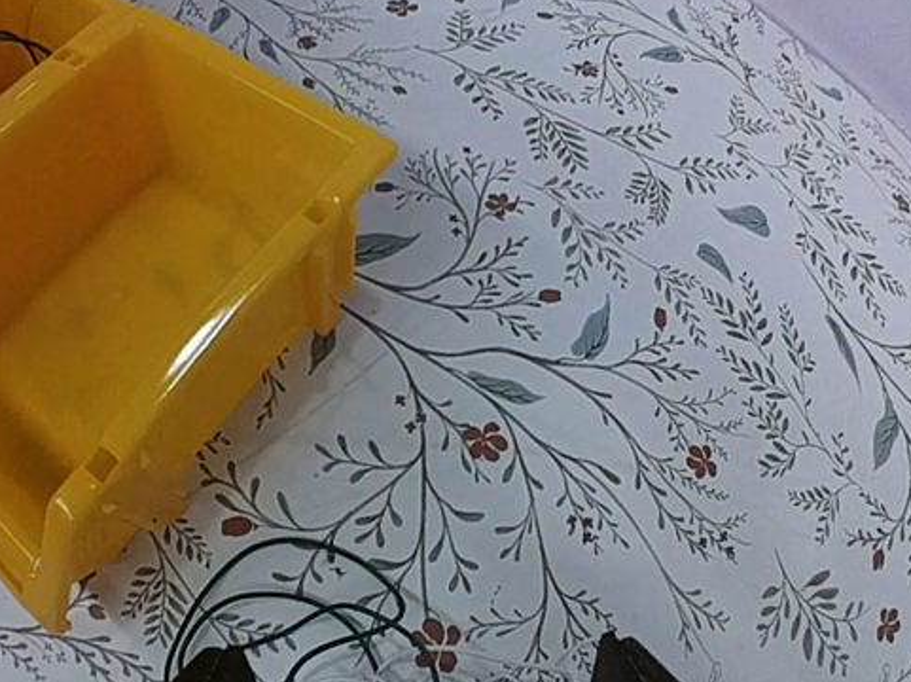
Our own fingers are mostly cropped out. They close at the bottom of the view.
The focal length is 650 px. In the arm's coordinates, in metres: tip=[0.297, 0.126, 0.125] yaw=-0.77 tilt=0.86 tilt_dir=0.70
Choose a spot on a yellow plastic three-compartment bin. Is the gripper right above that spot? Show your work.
Yellow plastic three-compartment bin: pixel (93, 264)
Where the gripper would land: (379, 642)
Gap right in the picture ~ -0.118 m
Gap up in the picture ~ 0.142 m
Picture right, in the arm's axes = (cos(yaw), sin(yaw)) = (cos(-0.77), sin(-0.77)) = (0.718, -0.696)
Picture up, in the arm's axes = (-sin(yaw), cos(yaw)) = (0.696, 0.718)
Move = gap right * picture right + gap up * picture up = -0.118 * (0.718, -0.696) + 0.142 * (0.696, 0.718) = (0.014, 0.184) m
Goal = tip + move = (0.297, 0.126) + (0.014, 0.184) = (0.311, 0.310) m
Length of the move = sqrt(0.014**2 + 0.184**2) = 0.185 m
Lined up (within 0.02 m)? 0.185 >= 0.02, so no
